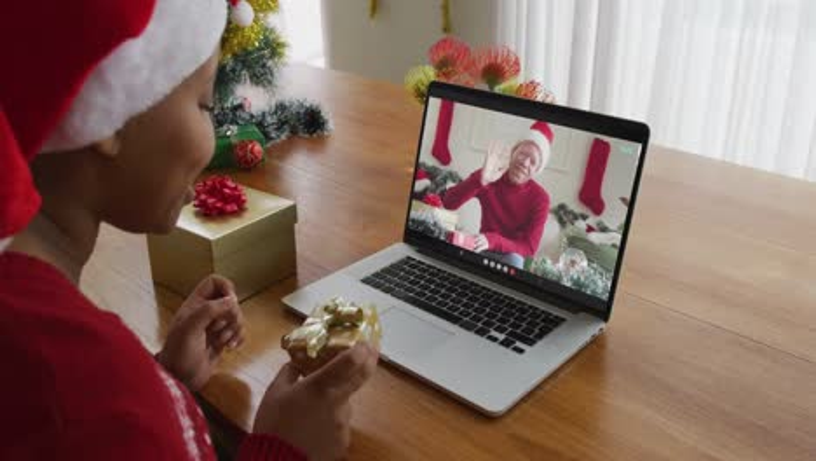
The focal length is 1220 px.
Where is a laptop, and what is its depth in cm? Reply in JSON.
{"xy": [499, 243], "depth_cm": 143.7}
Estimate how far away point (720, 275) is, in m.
1.48
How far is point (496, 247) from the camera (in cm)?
144.0
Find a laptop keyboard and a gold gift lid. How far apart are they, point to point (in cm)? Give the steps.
Laptop keyboard: at (466, 304), depth ≈ 140.8 cm
Gold gift lid: at (239, 222), depth ≈ 144.3 cm
Difference in the image plane ≈ 28.2 cm
Depth difference = 144.3 - 140.8 = 3.5 cm
Straight-line distance = sqrt(difference in the image plane^2 + depth difference^2) = sqrt(28.2^2 + 3.5^2) = 28.4 cm
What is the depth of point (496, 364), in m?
1.31
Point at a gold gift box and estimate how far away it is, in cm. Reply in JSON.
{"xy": [229, 247], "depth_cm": 142.5}
